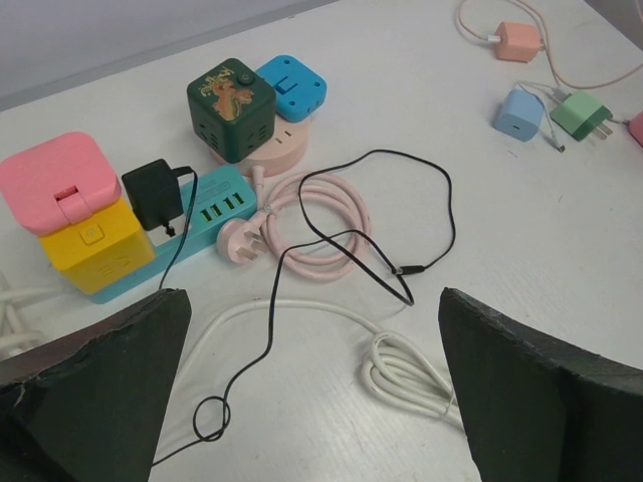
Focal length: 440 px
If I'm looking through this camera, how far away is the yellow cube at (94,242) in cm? 27
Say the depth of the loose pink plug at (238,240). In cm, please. 36
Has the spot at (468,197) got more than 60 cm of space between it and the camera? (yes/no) No.
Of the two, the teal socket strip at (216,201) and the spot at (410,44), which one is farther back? spot at (410,44)
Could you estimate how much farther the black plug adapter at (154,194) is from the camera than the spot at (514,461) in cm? 22
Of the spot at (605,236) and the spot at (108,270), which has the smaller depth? spot at (108,270)
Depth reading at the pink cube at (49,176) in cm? 27
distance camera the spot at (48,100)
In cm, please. 43
